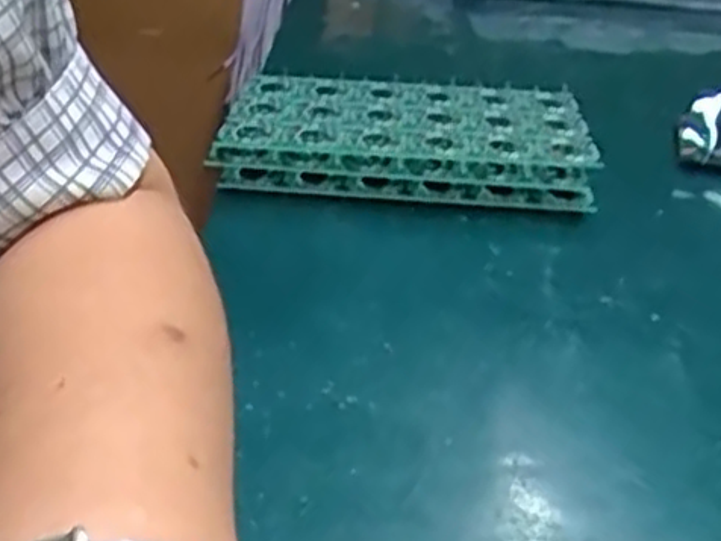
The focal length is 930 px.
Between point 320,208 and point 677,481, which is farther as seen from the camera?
point 320,208

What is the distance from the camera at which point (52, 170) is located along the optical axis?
0.859ft

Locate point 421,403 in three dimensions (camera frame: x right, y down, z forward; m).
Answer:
(0.023, 0.050, 0.346)

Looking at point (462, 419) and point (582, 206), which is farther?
point (582, 206)

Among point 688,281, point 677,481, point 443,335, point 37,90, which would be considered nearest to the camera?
point 37,90

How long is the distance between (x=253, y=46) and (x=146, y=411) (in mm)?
1081

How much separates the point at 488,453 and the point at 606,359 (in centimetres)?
7.8

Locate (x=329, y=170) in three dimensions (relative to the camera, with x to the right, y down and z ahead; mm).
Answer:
(-17, -53, 494)

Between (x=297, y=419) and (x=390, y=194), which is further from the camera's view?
(x=390, y=194)

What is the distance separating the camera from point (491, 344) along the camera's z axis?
0.380 meters

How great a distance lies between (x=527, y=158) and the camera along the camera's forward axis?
492mm

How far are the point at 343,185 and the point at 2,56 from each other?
0.275 metres

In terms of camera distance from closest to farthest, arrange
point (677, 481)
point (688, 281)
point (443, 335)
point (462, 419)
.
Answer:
1. point (677, 481)
2. point (462, 419)
3. point (443, 335)
4. point (688, 281)

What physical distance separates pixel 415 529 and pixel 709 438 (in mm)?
118

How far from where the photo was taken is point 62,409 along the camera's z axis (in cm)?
20.0

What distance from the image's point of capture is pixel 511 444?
332 mm

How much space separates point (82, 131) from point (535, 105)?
0.342 metres

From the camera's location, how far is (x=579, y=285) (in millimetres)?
422

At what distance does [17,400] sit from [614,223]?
1.136ft

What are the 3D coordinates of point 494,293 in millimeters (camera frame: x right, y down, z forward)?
(61, 10, 419)

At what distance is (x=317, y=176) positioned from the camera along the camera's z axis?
1.633 feet

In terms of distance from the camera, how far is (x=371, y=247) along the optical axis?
18.31 inches

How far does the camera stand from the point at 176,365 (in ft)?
0.737
